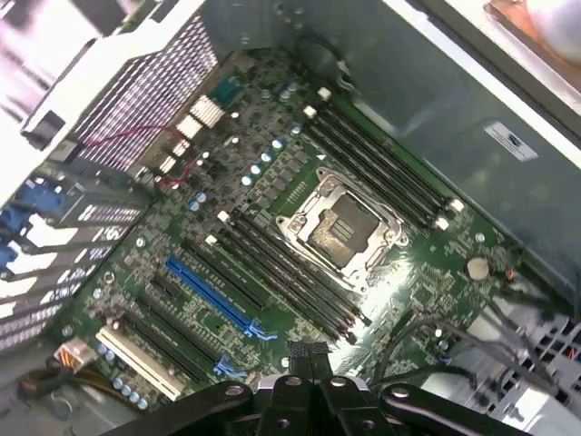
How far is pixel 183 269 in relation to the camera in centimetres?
30.8

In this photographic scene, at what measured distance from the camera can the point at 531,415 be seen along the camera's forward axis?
0.782ft

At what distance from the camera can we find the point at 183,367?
1.013ft

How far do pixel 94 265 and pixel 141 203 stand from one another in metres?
0.07

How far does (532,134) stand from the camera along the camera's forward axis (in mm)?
180

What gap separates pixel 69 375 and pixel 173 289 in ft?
0.32

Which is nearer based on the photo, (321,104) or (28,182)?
(28,182)

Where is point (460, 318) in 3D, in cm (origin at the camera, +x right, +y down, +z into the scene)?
(15.5, 8.7, 32.2)

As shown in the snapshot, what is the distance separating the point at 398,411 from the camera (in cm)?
9.5

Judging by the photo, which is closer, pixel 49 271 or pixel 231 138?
pixel 49 271

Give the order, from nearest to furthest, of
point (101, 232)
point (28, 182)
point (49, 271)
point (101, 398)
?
point (28, 182) → point (49, 271) → point (101, 232) → point (101, 398)

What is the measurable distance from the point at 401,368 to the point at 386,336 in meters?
0.03

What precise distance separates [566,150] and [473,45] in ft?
0.23

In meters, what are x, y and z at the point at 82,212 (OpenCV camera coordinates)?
(-0.127, -0.006, 0.218)

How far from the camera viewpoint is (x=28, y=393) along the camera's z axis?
0.25 metres

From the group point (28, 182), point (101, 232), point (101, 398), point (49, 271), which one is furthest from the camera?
point (101, 398)

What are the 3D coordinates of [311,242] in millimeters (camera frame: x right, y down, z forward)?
(19, 18, 317)

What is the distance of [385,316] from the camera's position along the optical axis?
0.32 metres

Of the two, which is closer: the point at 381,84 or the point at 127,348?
the point at 381,84

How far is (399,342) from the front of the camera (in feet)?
1.04

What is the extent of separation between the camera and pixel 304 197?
1.048 feet

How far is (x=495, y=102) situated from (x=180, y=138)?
0.761 ft

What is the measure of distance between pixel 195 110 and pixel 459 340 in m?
0.30
